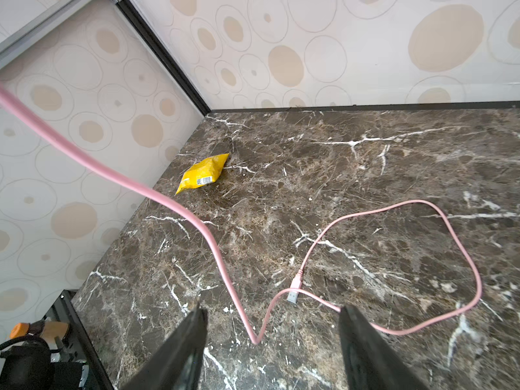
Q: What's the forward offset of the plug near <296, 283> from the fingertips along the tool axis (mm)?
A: About 197 mm
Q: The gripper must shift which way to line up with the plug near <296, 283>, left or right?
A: Right
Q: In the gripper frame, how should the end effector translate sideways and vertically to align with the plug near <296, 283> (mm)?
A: 41 mm to the right, 200 mm down
